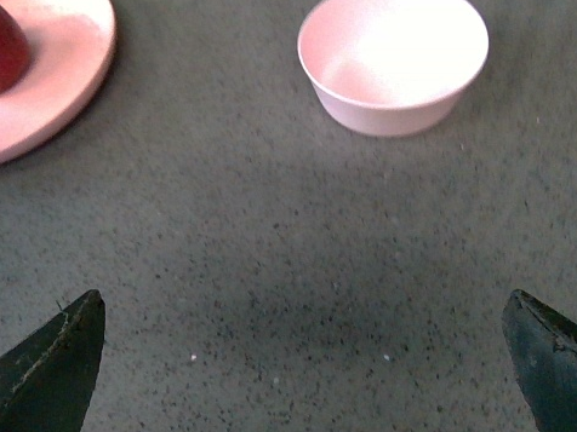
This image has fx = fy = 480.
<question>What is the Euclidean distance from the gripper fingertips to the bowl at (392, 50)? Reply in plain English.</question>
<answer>The bowl at (392, 50) is 12.2 inches away.</answer>
